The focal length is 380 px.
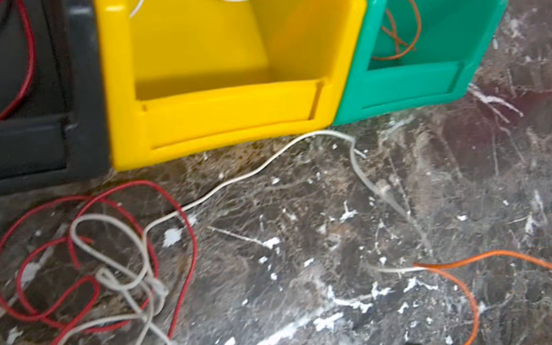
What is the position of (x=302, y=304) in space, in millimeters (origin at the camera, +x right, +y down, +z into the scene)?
(14, 68, 217)

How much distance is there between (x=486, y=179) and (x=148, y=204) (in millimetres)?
268

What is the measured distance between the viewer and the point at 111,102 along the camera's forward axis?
0.448ft

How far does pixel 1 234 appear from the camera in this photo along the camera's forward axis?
0.16 meters

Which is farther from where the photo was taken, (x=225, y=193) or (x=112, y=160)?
(x=225, y=193)

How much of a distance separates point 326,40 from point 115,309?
0.516 feet

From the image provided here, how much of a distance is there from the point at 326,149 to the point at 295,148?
0.02 metres

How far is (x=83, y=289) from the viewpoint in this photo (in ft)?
0.55

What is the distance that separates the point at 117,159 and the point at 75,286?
0.06 meters

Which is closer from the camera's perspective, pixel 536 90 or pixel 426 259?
pixel 426 259

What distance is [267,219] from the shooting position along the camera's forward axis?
218 mm

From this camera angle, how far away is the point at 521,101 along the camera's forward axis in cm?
37.0

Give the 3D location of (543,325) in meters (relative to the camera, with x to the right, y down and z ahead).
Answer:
(0.205, 0.110, 0.310)

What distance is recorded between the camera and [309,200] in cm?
23.4

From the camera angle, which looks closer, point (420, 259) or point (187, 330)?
point (187, 330)

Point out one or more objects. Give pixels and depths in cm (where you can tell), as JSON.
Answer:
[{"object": "red-and-white knot", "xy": [101, 277], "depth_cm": 17.2}, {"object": "yellow bin", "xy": [223, 120], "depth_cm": 17.4}, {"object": "white strand", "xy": [237, 179]}]

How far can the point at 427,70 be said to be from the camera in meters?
0.24

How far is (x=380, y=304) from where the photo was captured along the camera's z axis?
242mm
